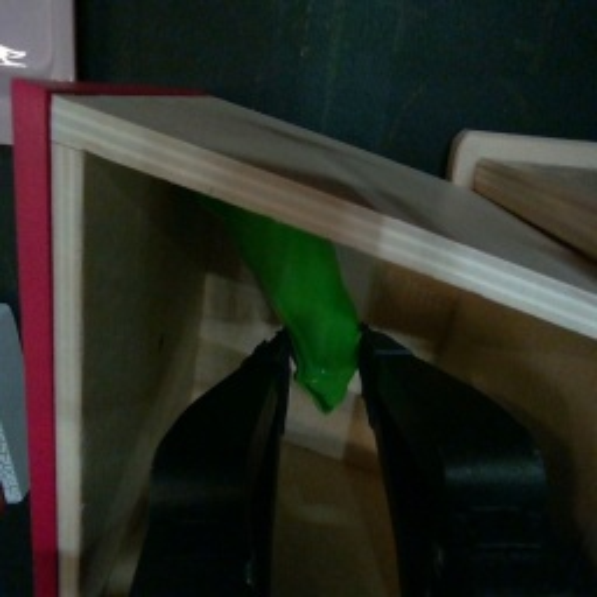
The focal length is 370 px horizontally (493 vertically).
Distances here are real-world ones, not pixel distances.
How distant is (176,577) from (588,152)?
16.2 centimetres

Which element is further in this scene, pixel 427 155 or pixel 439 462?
pixel 427 155

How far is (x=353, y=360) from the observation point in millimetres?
128

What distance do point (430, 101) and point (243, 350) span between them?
0.104m

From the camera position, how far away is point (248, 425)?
8.1 cm

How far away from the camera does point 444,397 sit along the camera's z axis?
0.085m

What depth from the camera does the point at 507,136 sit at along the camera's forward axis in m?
0.130

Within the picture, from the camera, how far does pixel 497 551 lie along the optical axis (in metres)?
0.065

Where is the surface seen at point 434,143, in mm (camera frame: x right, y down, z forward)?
(50, -43, 134)

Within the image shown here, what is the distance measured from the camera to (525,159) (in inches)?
5.12

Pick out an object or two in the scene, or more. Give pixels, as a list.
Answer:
- pale wooden box (281, 178)
- bright green pea (311, 299)
- open wooden box (211, 281)

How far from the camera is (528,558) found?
0.064 m

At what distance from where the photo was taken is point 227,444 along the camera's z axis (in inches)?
2.95

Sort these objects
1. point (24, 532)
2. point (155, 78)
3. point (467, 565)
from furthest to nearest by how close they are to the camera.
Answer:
point (24, 532), point (155, 78), point (467, 565)

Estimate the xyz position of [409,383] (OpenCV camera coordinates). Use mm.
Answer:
(28, 16, 93)

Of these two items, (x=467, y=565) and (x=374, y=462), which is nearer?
(x=467, y=565)

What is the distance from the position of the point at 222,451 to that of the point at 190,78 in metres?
0.103

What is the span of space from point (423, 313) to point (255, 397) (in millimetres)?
88
